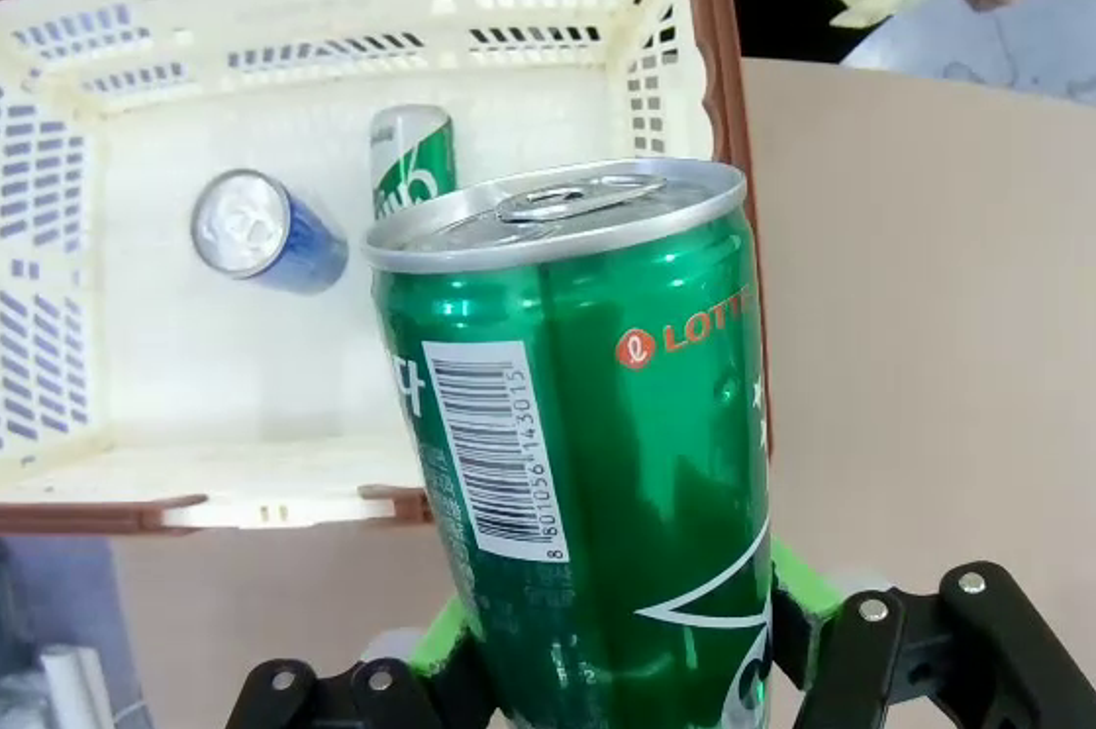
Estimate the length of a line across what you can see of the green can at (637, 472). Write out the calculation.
Actual size ≈ 4.8 cm
Endpoints: (430, 497), (765, 457)
Size in pixels = √((765 - 430)² + (497 - 457)²) = 337 px
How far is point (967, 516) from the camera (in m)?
0.500
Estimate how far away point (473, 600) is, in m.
0.102
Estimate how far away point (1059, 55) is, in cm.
144.3
